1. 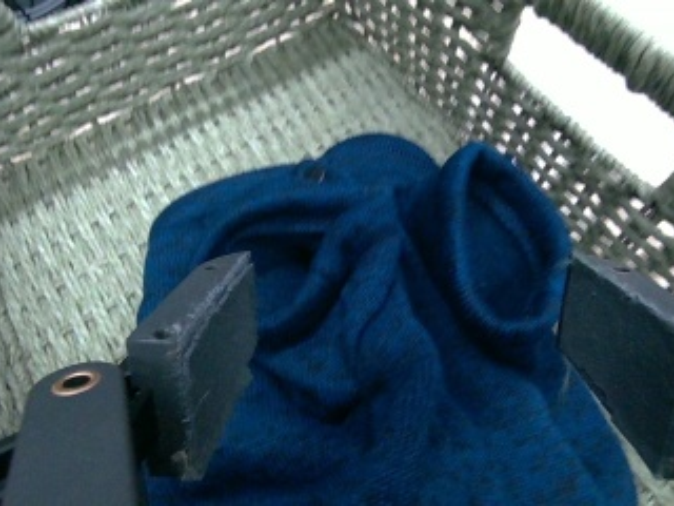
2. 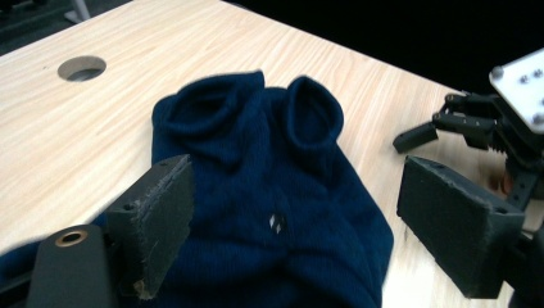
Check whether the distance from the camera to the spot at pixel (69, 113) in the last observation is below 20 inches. yes
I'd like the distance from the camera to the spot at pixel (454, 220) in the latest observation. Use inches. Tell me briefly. Somewhere near 2.9 inches.
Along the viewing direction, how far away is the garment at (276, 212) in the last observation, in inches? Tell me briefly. Its depth is about 7.9 inches.
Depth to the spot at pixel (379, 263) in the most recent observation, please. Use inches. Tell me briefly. 7.9 inches, roughly.
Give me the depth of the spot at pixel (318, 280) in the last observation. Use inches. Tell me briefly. It's 6.7 inches away.
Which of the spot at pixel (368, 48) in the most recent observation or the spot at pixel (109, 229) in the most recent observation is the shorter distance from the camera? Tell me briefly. The closer one is the spot at pixel (109, 229) in the most recent observation.
